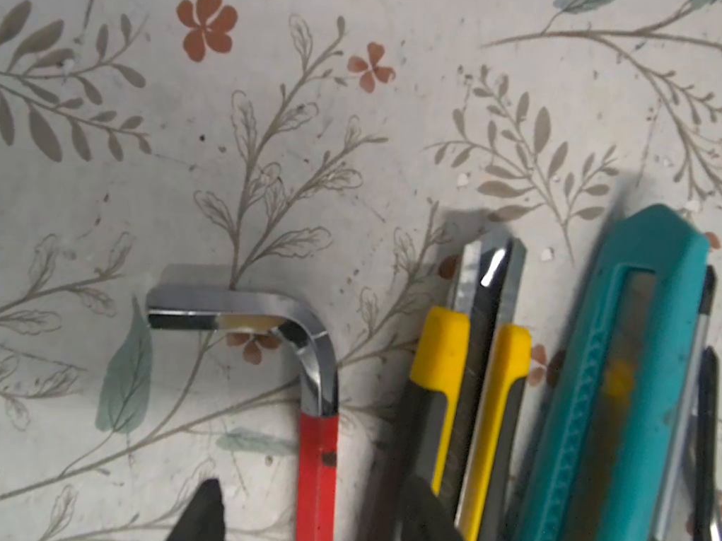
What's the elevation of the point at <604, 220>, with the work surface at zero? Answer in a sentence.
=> The point at <604, 220> is 0 mm above the work surface.
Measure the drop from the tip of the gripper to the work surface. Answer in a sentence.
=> The fingertips are 40 mm off the work surface.
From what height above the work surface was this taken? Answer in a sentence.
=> The lens's height over the work surface is 131 mm.
